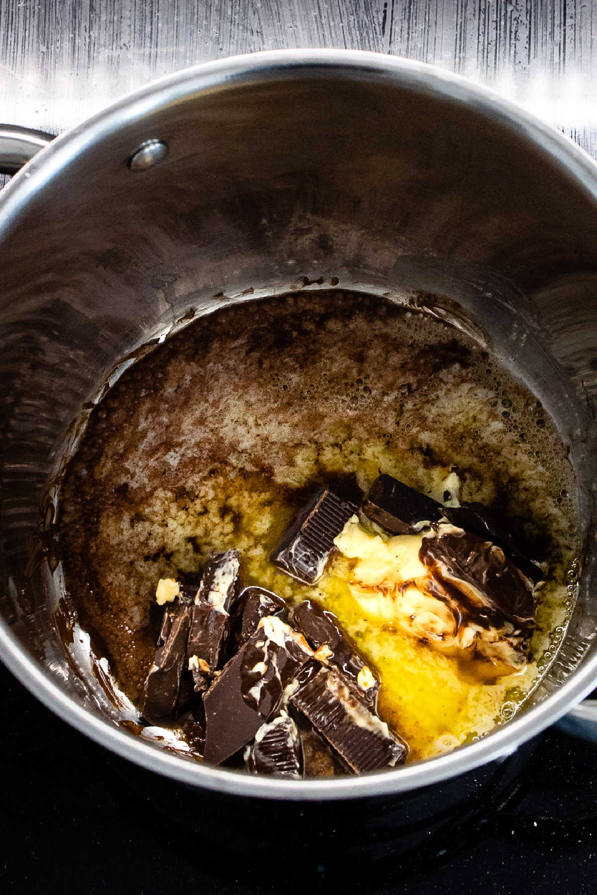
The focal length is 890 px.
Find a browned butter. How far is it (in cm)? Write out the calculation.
Location: (295, 438)
Edges: (73, 459), (574, 502)
Size in pixels = √((574 − 73)² + (502 − 459)²) = 503 px
Real size ≈ 17.1 cm
Distance from the camera = focal length × real size / size in pixels = 890 × 17.1 / 503 = 30.3 cm
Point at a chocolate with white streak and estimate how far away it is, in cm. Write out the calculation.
Location: (251, 687)
Edges: (205, 759), (289, 626)
Size in pixels = √((289 − 205)² + (759 − 626)²) = 157 px
Real size ≈ 4.7 cm
Distance from the camera = focal length × real size / size in pixels = 890 × 4.7 / 157 = 26.6 cm
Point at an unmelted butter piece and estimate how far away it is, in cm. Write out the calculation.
Location: (380, 556)
Edges: (334, 539), (427, 573)
Size in pixels = √((427 − 334)² + (573 − 539)²) = 99 px
Real size ≈ 3.2 cm
Distance from the camera = focal length × real size / size in pixels = 890 × 3.2 / 99 = 28.8 cm
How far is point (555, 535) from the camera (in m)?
0.296
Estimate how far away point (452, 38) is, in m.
0.308
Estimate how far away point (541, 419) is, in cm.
30.7
